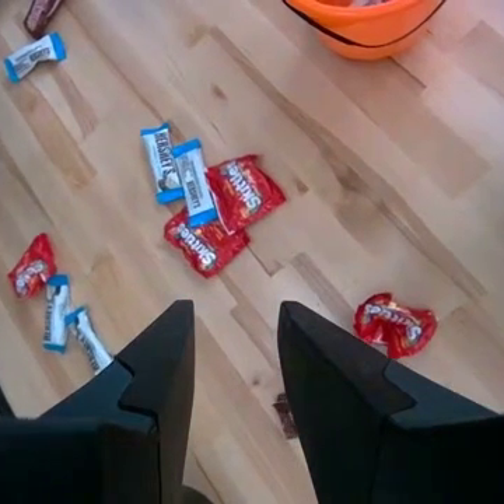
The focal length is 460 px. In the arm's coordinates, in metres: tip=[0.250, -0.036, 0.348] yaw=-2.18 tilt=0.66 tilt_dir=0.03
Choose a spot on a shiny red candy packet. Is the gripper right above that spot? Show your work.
Shiny red candy packet: at (398, 326)
Spot straight below the gripper: (371, 320)
Gap right in the picture ≈ 0.022 m
Gap up in the picture ≈ -0.005 m
Picture right, in the arm's axes = (cos(yaw), sin(yaw)) = (cos(-2.18), sin(-2.18)) = (-0.572, -0.820)
Picture up, in the arm's axes = (-sin(yaw), cos(yaw)) = (0.820, -0.572)
Move = gap right × picture right + gap up × picture up = 0.022 × (-0.572, -0.820) + (-0.005) × (0.820, -0.572) = (-0.017, -0.015) m
New position = tip + move = (0.250, -0.036) + (-0.017, -0.015) = (0.233, -0.051) m
Distance to move = √((-0.017)² + (-0.015)²) = 0.023 m
Lined up (within 0.02 m)? 0.023 ≥ 0.02, so no
